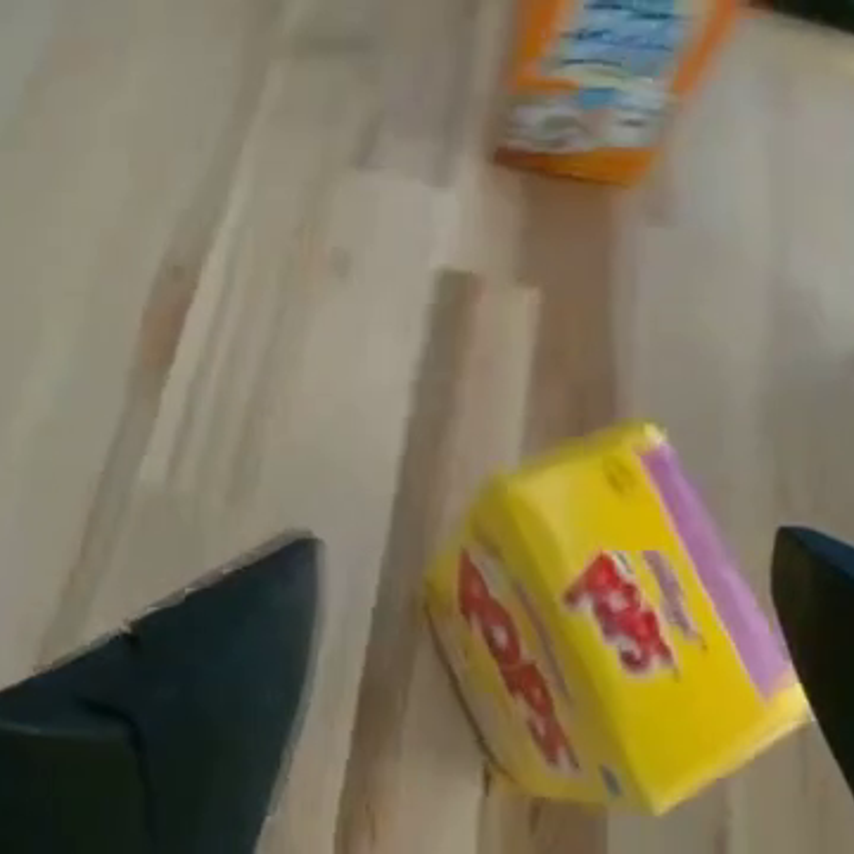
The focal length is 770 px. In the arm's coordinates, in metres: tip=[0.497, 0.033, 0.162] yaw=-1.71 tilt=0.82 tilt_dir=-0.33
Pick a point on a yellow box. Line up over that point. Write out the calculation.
Yellow box: at (625, 622)
Going straight down, the gripper lands at: (415, 694)
Gap right in the picture ≈ 0.024 m
Gap up in the picture ≈ 0.000 m
Picture right, in the arm's axes = (cos(yaw), sin(yaw)) = (cos(-1.71), sin(-1.71)) = (-0.139, -0.990)
Picture up, in the arm's axes = (-sin(yaw), cos(yaw)) = (0.990, -0.139)
Move = gap right · picture right + gap up · picture up = 0.024 · (-0.139, -0.990) + 0.000 · (0.990, -0.139) = (-0.003, -0.024) m
Goal = tip + move = (0.497, 0.033) + (-0.003, -0.024) = (0.494, 0.009) m
Distance to move = √((-0.003)² + (-0.024)²) = 0.024 m
Already lined up (within 0.02 m)? 0.024 ≥ 0.02, so no
